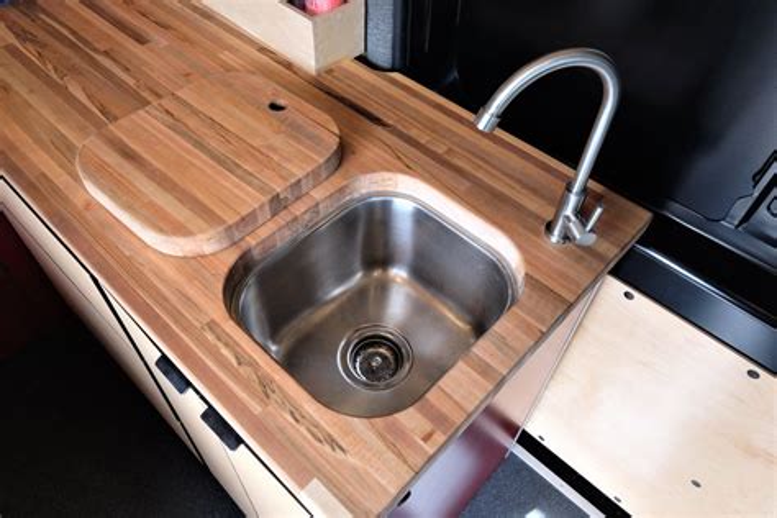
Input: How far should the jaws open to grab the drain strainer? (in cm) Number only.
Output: 9
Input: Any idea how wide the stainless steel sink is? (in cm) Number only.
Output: 34
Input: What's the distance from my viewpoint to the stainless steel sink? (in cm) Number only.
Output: 94
